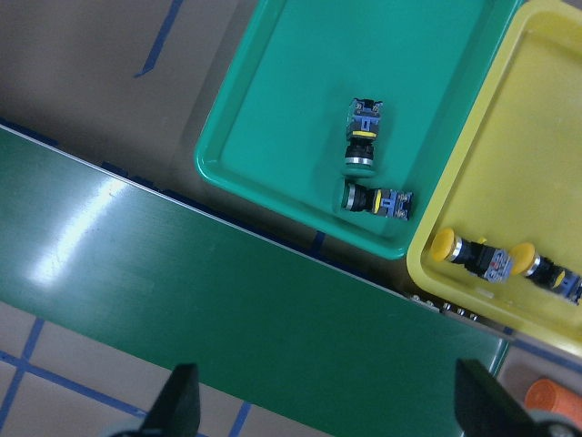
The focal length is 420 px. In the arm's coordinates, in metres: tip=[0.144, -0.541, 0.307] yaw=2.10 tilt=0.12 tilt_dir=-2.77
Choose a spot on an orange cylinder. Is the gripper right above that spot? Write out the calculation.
Orange cylinder: at (546, 395)
Going straight down, the gripper lands at: (302, 282)
Offset right in the image ≈ 0.269 m
Offset up in the image ≈ -0.141 m
Image right, in the arm's axes = (cos(yaw), sin(yaw)) = (cos(2.10), sin(2.10)) = (-0.505, 0.863)
Image up, in the arm's axes = (-sin(yaw), cos(yaw)) = (-0.863, -0.505)
Move = offset right × image right + offset up × image up = 0.269 × (-0.505, 0.863) + (-0.141) × (-0.863, -0.505) = (-0.014, 0.303) m
New position = tip + move = (0.144, -0.541) + (-0.014, 0.303) = (0.130, -0.238) m
Length of the move = √((-0.014)² + 0.303²) = 0.303 m
Lined up (within 0.02 m)? 0.303 ≥ 0.02, so no
